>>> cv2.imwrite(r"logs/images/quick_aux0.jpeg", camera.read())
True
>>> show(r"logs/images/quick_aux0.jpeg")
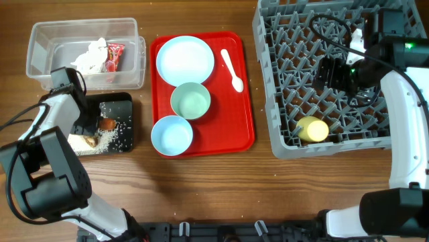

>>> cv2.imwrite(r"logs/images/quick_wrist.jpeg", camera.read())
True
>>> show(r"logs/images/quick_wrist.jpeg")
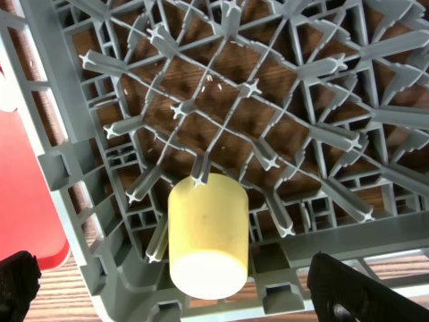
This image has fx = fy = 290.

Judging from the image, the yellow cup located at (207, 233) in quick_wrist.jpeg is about 9.1 centimeters long.
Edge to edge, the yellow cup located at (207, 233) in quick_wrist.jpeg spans 6.1 centimeters.
